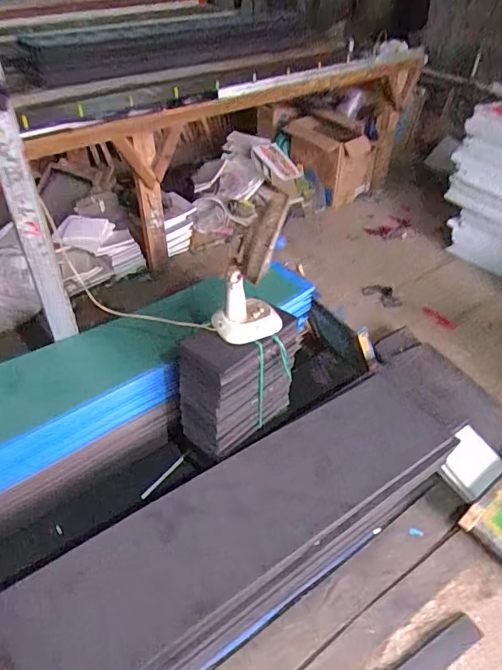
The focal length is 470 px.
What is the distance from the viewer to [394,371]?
1.738 m

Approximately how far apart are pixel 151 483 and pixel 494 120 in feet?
6.137

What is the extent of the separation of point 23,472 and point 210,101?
1432mm

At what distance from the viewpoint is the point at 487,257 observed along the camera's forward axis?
2214 mm

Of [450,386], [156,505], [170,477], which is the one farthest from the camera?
[450,386]

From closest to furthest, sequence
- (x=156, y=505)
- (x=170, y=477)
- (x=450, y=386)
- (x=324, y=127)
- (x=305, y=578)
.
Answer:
(x=156, y=505), (x=305, y=578), (x=170, y=477), (x=450, y=386), (x=324, y=127)

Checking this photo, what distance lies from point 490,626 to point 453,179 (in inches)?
68.23

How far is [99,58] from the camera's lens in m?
1.784

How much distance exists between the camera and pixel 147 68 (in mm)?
1972

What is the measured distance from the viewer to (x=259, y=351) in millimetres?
1130

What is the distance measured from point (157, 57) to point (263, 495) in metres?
1.772

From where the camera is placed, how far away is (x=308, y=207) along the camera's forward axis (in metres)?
2.503

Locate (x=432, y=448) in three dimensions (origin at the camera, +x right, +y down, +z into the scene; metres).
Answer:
(0.473, 0.297, 1.236)

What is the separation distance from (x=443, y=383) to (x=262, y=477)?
887 millimetres

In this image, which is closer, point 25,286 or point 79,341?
point 79,341

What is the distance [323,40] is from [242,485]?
2040 mm

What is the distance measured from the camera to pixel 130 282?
81.86 inches

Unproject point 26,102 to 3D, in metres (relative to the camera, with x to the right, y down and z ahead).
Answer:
(-0.803, -0.830, 1.691)

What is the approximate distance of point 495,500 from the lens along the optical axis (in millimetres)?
1352

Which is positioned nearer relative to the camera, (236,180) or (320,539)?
(320,539)

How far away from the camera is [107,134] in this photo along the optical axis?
5.175 ft

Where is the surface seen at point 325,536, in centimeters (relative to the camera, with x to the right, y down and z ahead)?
(17.9, 48.2, 113.4)

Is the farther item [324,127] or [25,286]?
[324,127]
